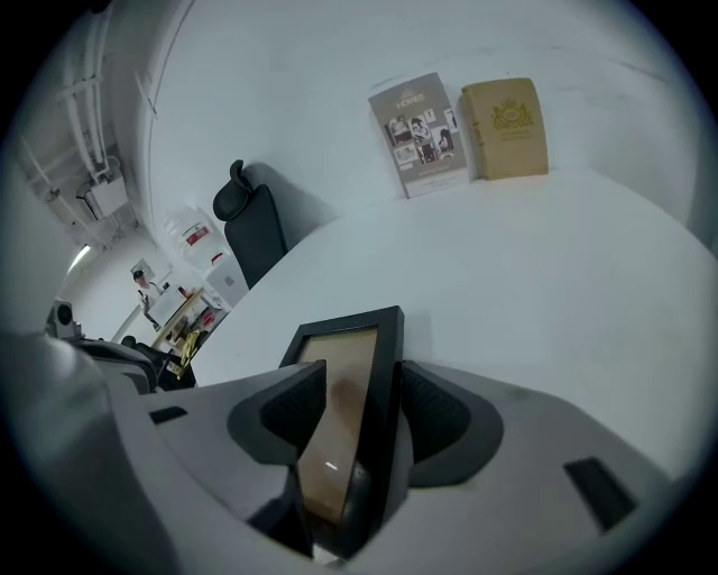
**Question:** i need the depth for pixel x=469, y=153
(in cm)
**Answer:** I'd say 30.5 cm.

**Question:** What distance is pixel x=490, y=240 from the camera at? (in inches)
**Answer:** 7.3 in or so.

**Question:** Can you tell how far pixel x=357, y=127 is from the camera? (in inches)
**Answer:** The camera is 14.8 in from pixel x=357, y=127.

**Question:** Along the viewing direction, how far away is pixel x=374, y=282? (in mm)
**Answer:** Maybe 225 mm.

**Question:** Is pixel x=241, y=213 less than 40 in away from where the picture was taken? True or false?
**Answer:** true

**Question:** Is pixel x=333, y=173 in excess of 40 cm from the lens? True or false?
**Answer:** true

